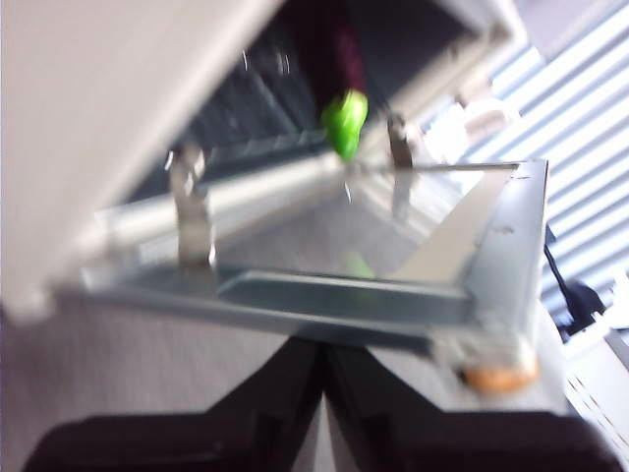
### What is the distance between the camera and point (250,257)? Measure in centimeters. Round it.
31 centimeters

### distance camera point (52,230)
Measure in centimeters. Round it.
13 centimeters

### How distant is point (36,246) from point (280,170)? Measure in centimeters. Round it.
22 centimeters

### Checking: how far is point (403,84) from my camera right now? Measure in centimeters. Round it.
35 centimeters

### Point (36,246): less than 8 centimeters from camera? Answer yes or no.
no

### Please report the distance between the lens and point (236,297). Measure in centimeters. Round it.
12 centimeters

